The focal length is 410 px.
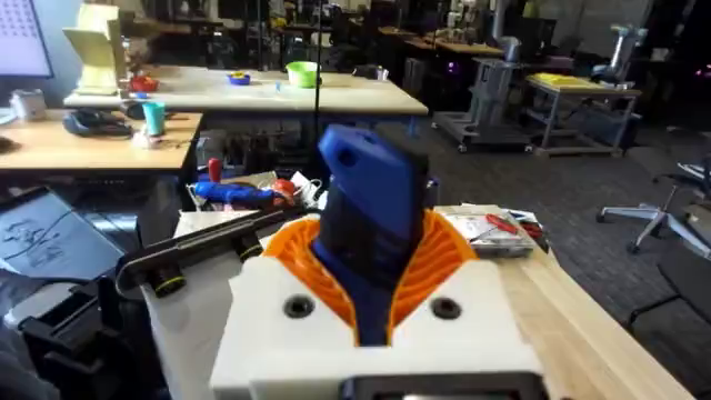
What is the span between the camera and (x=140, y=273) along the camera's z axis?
21.2 centimetres
